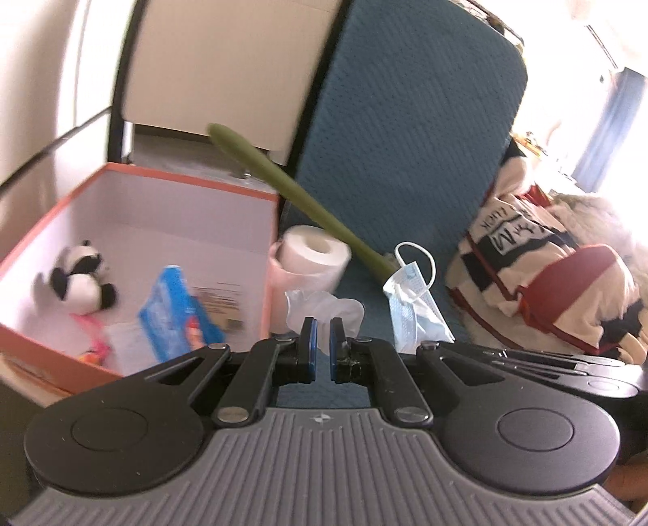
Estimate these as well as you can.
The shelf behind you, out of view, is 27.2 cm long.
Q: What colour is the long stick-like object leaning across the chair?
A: Green
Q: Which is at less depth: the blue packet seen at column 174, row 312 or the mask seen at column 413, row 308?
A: the mask
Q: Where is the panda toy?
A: The panda toy is in the open box on the left.
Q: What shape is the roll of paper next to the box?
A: The roll of paper is cylindrical, with a round hole through its middle.
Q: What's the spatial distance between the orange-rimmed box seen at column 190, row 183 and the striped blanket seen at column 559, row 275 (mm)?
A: 620mm
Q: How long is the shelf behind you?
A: The shelf behind you is 27.2 cm long.
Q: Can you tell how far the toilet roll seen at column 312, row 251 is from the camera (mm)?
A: 416mm
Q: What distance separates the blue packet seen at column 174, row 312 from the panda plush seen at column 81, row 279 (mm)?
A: 172mm
